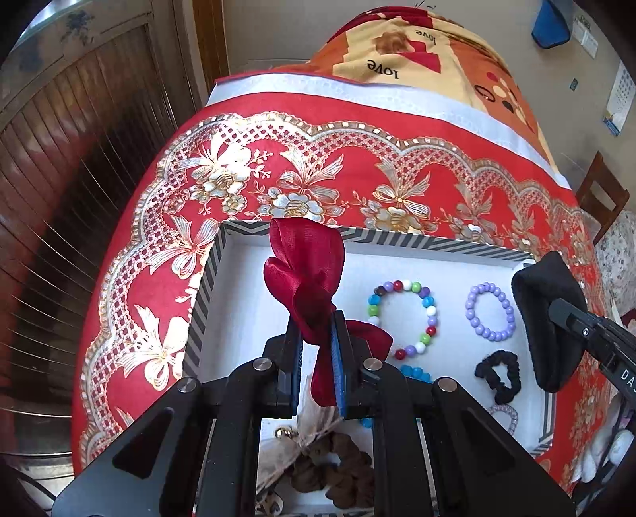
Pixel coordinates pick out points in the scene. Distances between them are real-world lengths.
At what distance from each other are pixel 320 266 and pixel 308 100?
0.824 feet

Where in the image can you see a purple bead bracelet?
(491,315)

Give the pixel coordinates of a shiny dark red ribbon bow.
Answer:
(308,274)

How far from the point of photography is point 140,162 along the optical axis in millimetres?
362

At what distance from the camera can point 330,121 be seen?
26.8 centimetres

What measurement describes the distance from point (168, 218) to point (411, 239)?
0.24m

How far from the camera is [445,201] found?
0.865 feet

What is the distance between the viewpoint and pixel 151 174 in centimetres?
25.2

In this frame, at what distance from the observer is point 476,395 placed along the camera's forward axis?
0.16 meters

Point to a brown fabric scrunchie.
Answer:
[338, 473]

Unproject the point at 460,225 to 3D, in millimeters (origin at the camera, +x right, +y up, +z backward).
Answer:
(175, 42, -255)

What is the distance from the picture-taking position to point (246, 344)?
0.18 metres

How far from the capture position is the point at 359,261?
218 mm

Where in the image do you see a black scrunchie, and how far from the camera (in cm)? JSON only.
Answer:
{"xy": [498, 376], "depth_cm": 16.9}

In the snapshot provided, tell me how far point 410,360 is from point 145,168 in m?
0.54

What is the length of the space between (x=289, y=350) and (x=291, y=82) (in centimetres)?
33.3

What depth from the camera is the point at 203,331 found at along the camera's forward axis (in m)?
0.16

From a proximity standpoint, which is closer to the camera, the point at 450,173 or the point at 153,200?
the point at 153,200

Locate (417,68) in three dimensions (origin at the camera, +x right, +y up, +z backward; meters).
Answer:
(0.164, 0.306, -0.277)

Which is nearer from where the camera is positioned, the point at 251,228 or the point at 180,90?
the point at 251,228

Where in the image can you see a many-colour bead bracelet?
(405, 318)

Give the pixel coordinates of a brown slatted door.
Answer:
(80, 158)

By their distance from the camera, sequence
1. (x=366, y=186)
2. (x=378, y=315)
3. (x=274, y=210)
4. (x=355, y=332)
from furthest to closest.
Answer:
(x=366, y=186), (x=274, y=210), (x=378, y=315), (x=355, y=332)
